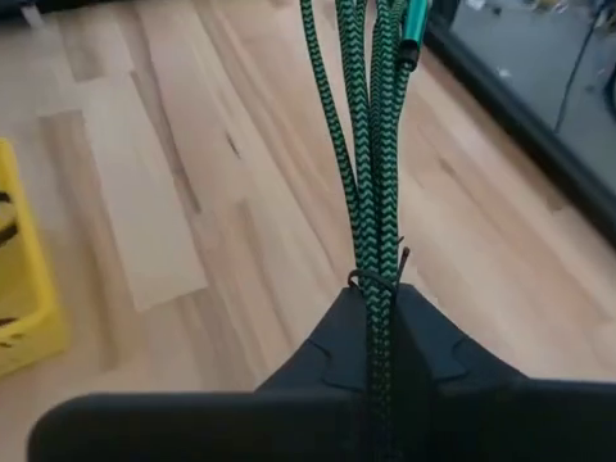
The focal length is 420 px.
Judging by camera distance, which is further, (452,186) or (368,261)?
(452,186)

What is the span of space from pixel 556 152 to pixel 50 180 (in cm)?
35.3

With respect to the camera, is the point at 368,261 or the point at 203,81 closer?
the point at 368,261

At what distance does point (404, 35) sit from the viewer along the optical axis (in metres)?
0.125

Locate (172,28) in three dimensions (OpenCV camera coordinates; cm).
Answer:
(-11.9, -17.9, 37.6)

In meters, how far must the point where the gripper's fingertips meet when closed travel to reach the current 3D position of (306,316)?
0.135

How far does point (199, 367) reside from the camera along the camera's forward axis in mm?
222

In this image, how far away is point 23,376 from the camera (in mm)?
216

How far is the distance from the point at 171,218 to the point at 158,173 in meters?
0.039

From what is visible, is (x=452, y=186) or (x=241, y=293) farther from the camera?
(x=452, y=186)

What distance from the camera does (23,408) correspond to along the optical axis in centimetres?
20.8

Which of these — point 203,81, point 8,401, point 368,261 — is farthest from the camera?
point 203,81

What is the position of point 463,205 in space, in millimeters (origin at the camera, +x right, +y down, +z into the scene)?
(109, -17, 285)

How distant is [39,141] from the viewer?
30.0cm

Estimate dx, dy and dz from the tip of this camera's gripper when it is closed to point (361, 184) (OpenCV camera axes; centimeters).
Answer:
(-0.2, -3.2, 0.5)

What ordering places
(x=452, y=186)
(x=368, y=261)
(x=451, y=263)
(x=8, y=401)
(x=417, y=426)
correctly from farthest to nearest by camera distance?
(x=452, y=186) → (x=451, y=263) → (x=8, y=401) → (x=368, y=261) → (x=417, y=426)

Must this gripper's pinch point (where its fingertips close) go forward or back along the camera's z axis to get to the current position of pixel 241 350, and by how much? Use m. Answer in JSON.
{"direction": "forward", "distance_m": 0.119}

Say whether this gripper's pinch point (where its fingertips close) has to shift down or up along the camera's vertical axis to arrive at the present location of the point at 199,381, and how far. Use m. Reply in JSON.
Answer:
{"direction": "down", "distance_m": 0.059}

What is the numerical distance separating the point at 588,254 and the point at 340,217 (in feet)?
0.552

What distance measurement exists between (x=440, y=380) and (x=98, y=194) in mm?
271

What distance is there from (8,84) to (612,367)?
45.7 centimetres

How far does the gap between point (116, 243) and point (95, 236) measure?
14mm

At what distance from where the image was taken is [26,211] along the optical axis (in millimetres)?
200

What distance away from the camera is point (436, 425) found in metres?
0.061

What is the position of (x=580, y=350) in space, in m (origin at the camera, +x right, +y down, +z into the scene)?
(0.159, 0.070, 0.233)

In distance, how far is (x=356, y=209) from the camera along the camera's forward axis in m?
0.112

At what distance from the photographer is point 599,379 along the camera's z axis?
0.224m
